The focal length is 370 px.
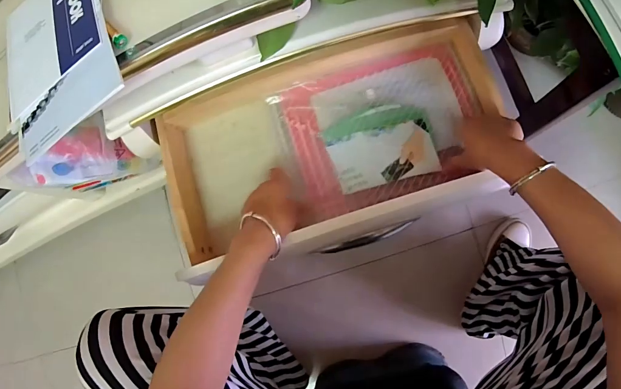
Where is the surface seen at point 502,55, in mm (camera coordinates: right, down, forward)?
(335, -258, 571)

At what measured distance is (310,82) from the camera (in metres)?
0.562

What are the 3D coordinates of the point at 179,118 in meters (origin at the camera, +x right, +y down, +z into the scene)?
(-0.215, -0.128, 0.582)

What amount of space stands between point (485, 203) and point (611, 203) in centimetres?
33.0

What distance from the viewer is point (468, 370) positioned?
2.074 feet

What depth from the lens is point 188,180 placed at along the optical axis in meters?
0.560

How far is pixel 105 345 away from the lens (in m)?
0.320

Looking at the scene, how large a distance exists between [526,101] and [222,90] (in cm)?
50.4

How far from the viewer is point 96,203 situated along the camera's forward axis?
2.285ft

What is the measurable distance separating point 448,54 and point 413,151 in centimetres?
18.3

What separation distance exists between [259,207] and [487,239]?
0.471m

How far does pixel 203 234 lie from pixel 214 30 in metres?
0.323

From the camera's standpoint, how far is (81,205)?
68.5 centimetres

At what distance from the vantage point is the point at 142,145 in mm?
528

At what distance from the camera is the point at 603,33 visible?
0.262 m

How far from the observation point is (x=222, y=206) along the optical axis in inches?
22.62

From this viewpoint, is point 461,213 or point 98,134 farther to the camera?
point 461,213

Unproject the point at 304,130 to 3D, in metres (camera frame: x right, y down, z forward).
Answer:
(-0.010, -0.095, 0.553)

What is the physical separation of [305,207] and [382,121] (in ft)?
0.537
